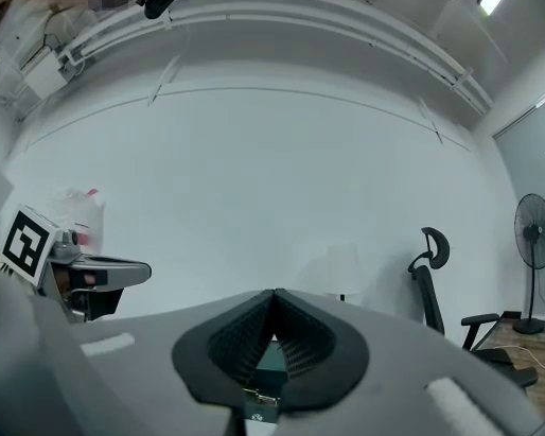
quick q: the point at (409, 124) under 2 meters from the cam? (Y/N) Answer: Y
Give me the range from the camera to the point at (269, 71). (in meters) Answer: 1.046 meters
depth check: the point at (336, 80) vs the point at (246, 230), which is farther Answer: The point at (336, 80)
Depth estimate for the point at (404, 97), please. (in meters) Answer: 1.145 meters
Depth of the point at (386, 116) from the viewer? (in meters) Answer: 0.975 meters
